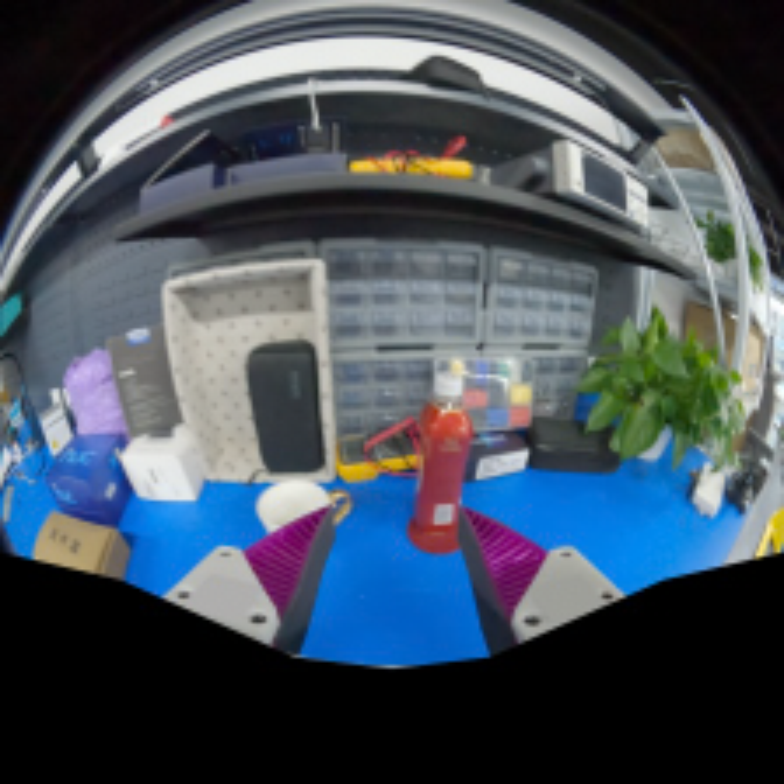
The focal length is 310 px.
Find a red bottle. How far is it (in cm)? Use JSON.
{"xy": [446, 428], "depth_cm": 32.4}
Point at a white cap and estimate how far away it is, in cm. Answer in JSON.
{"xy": [446, 386], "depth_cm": 33.1}
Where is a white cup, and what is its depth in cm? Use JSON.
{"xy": [278, 505], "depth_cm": 33.8}
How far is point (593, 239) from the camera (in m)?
0.469
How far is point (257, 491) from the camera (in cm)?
46.3
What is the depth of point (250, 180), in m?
0.347
